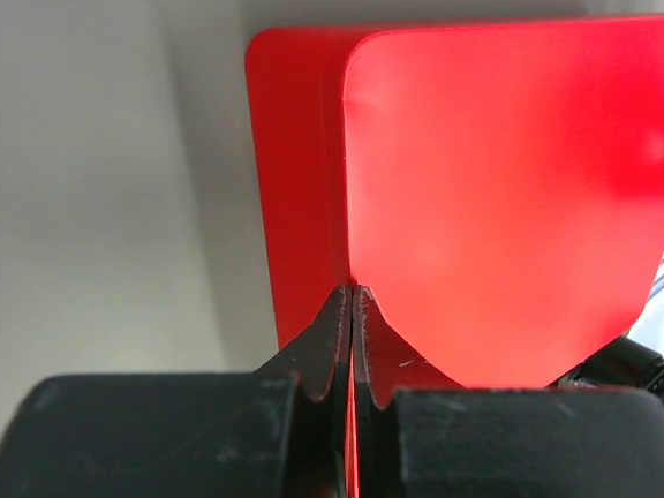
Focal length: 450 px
depth of the spot at pixel 489,428: 0.032 meters
sensor-to-spot at pixel 183,180 distance: 0.170 meters
the spot at pixel 183,180–the spot at pixel 489,428 distance: 0.159 meters
the spot at pixel 20,214 camera distance: 0.145 meters
